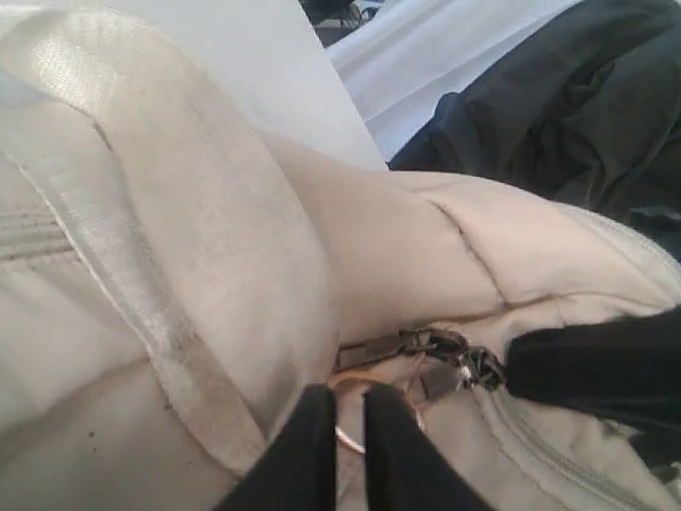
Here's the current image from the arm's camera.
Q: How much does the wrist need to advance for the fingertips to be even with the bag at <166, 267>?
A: It's 2.2in.
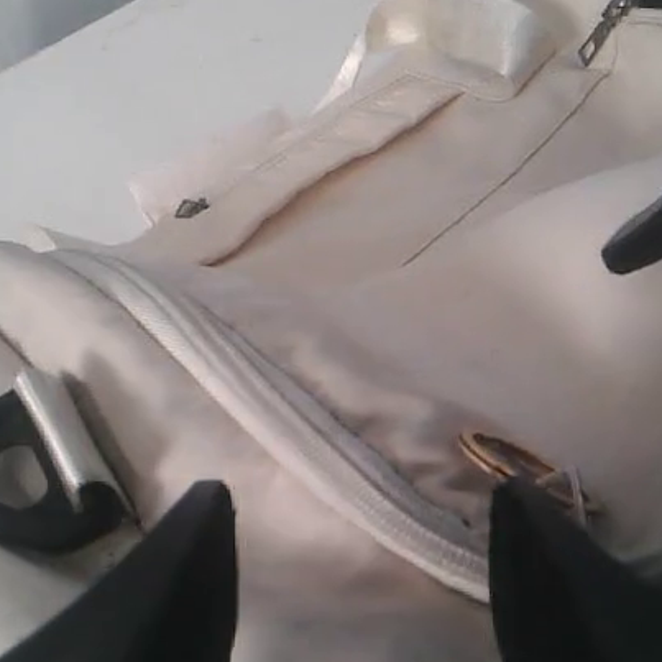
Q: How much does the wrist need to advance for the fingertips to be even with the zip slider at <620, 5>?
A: It's 12.9in.
